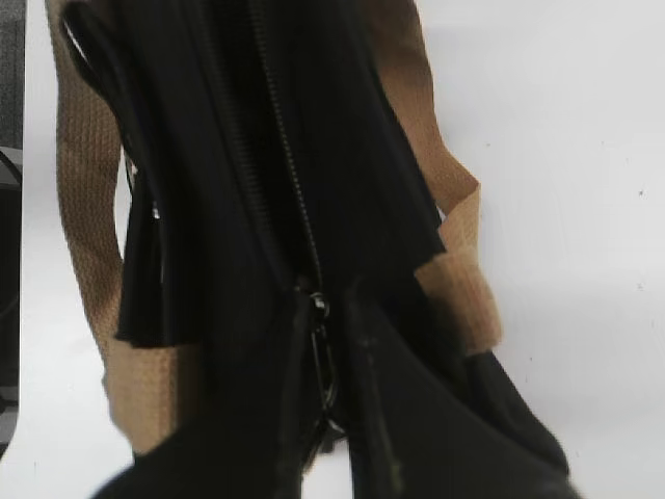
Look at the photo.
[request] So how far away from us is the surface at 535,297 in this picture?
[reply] 311 millimeters.
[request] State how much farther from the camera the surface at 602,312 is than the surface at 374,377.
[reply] 223 millimeters.
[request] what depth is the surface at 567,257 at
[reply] 314 millimeters.
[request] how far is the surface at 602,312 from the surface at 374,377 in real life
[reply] 272 millimeters.
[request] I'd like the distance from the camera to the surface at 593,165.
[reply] 323 millimeters.
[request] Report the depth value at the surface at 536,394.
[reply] 300 millimeters.
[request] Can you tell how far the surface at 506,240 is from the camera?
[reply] 319 millimeters.
